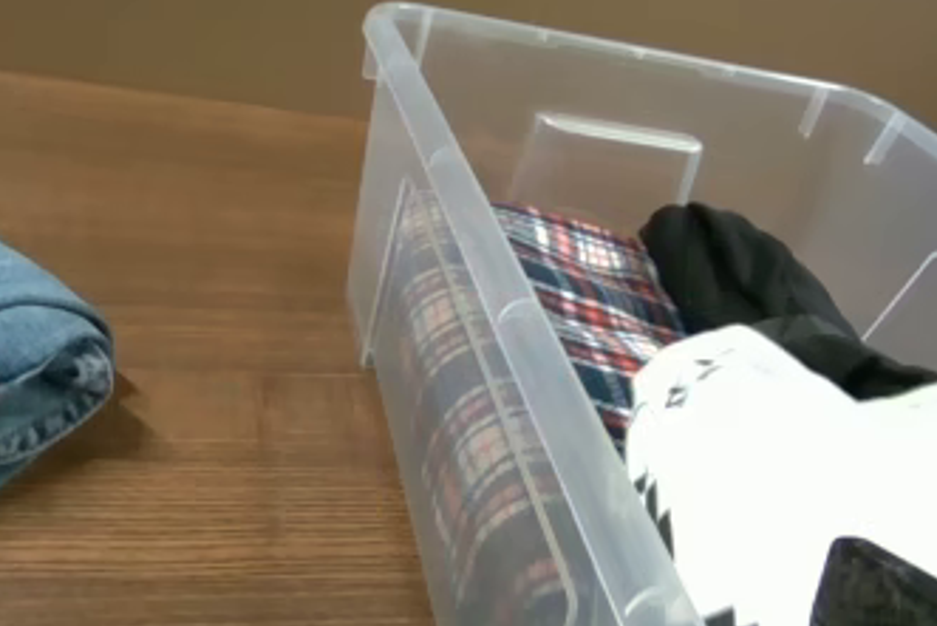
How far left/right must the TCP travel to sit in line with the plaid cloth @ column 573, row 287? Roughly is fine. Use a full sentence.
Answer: To line the gripper up with the plaid cloth @ column 573, row 287, it needs to move 8 cm to the right.
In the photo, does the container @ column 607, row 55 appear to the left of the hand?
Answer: Nope
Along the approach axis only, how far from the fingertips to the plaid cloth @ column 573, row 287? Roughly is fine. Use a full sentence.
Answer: Projected onto the approach axis, the distance from the fingertips to the plaid cloth @ column 573, row 287 comes to 27 cm.
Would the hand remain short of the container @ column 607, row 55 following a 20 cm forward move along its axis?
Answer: Yep
